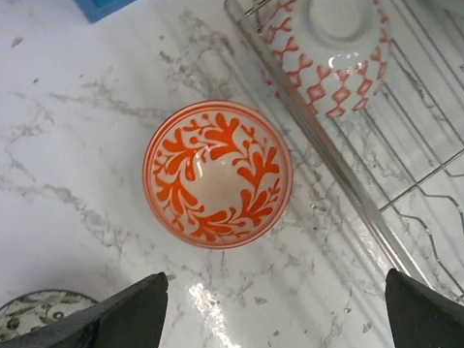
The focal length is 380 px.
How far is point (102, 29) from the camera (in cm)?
34.2
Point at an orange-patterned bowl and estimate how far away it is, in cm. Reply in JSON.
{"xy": [219, 173], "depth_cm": 33.7}
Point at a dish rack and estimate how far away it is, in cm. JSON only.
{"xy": [458, 167], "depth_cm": 37.3}
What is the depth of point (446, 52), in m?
0.37
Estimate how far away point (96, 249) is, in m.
0.34
